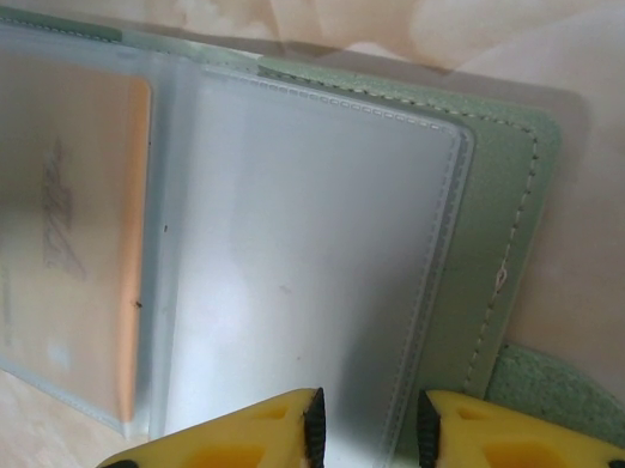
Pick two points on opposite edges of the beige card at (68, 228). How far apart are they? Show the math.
True size ≈ 8.8 cm
Opposite edges: (68, 65), (68, 399)
Size in pixels = 399 - 65 = 334 px
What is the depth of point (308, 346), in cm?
9.7
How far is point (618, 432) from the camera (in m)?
0.081
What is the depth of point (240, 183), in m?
0.097
